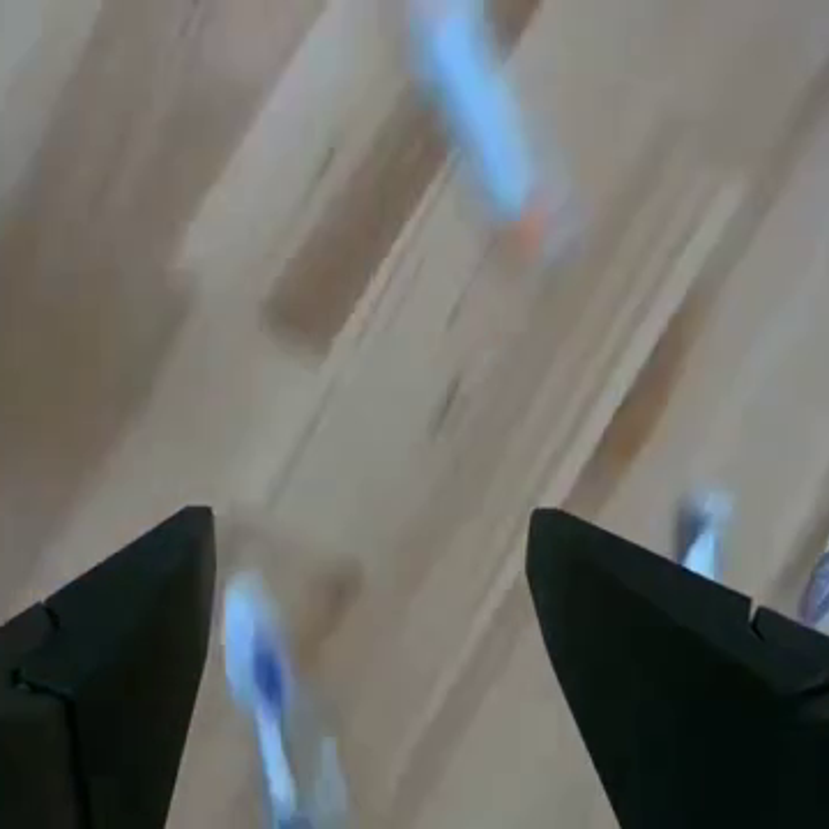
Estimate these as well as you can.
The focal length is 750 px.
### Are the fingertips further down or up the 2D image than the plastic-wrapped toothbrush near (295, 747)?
up

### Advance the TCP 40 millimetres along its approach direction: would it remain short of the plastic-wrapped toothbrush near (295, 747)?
yes

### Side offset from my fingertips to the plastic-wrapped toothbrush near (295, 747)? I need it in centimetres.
left: 1.3

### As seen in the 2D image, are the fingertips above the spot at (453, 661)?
yes

